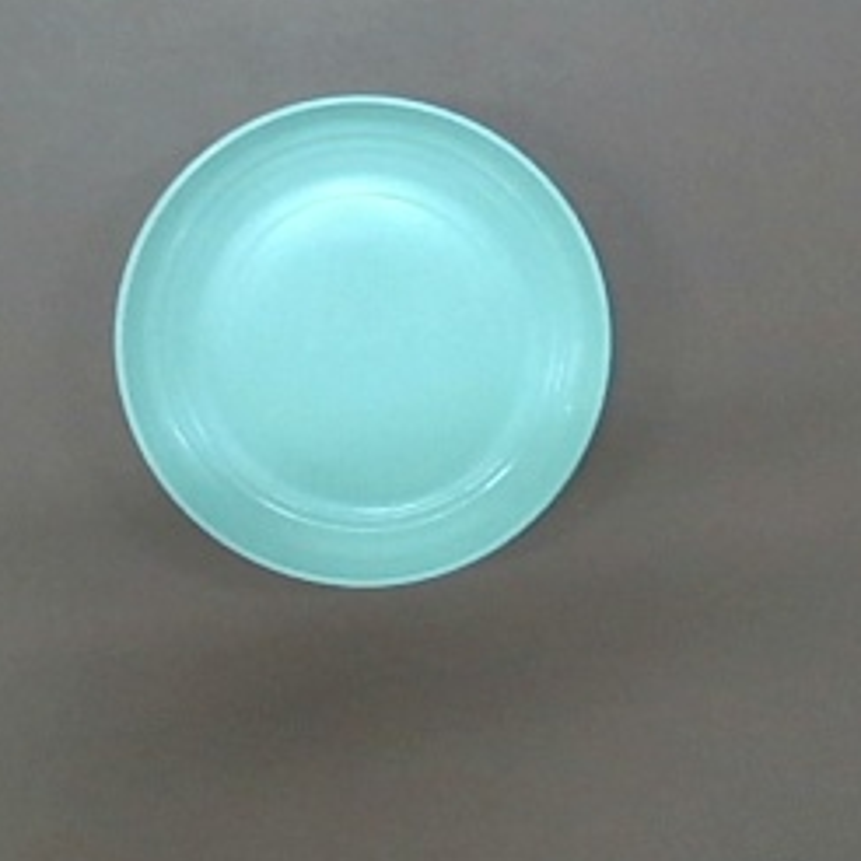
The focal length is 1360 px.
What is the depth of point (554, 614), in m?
0.590
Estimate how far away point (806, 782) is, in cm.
60.8
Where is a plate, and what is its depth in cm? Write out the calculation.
Position in the image: (365, 306)
Endpoints: (117, 343), (610, 343)
Apparent span = 610 - 117 = 493 px
Actual span ≈ 19.7 cm
Depth = focal length * actual span / apparent span = 1360 * 19.7 / 493 = 54.3 cm
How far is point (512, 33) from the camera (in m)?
0.551
